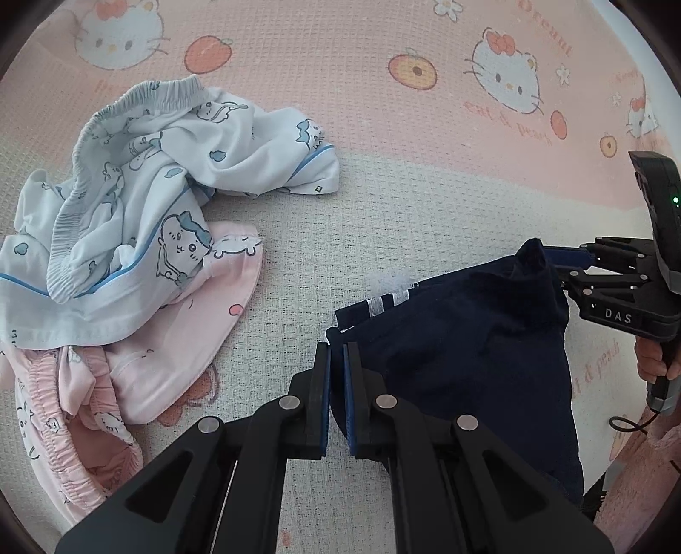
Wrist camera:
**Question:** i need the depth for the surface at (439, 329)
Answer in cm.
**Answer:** Around 15.9 centimetres.

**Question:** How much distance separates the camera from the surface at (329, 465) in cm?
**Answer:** Around 14.2 centimetres.

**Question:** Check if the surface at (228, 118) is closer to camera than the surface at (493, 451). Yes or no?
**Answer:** No.

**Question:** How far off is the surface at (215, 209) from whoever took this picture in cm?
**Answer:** Around 20.1 centimetres.

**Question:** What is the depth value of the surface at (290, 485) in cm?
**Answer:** Around 13.5 centimetres.

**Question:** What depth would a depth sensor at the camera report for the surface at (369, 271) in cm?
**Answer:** Around 19.1 centimetres.

